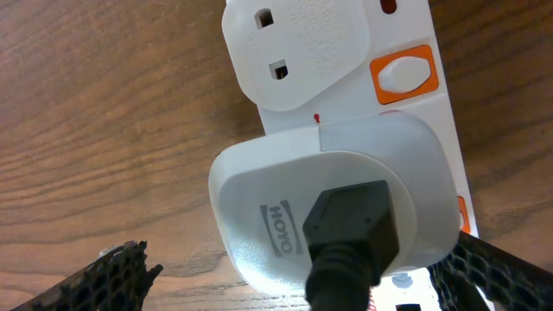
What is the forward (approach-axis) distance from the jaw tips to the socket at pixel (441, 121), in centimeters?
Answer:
2.0cm
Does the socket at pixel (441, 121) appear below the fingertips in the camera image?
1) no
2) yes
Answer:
1
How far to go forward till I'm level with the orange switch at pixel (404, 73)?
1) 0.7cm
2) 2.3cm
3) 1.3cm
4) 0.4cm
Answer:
2
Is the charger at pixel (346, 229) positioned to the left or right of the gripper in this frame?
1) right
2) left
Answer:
1
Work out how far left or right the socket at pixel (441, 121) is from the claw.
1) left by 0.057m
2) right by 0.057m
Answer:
2
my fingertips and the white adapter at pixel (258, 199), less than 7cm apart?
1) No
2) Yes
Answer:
2
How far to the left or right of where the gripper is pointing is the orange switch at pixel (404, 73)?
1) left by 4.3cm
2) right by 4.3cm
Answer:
2
